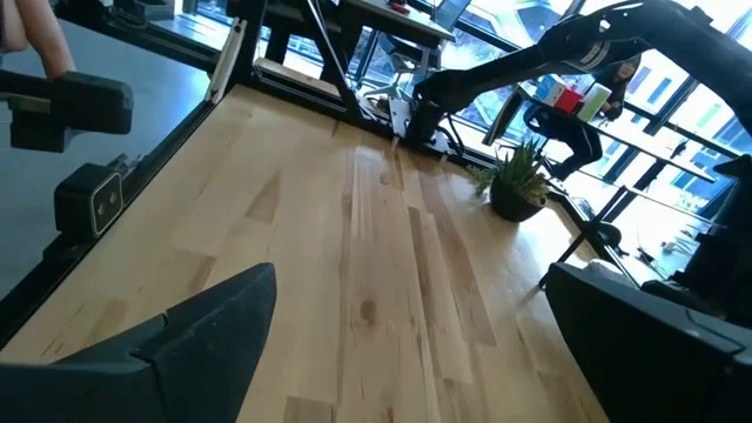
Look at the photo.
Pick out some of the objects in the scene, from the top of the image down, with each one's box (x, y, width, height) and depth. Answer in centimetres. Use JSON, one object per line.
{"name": "white desk", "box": [517, 81, 197, 102], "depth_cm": 268.1}
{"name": "office chair", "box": [523, 105, 32, 70], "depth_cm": 355.3}
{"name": "potted green plant", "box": [469, 140, 80, 82], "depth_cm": 64.4}
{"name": "black camera", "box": [54, 163, 71, 78], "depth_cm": 29.4}

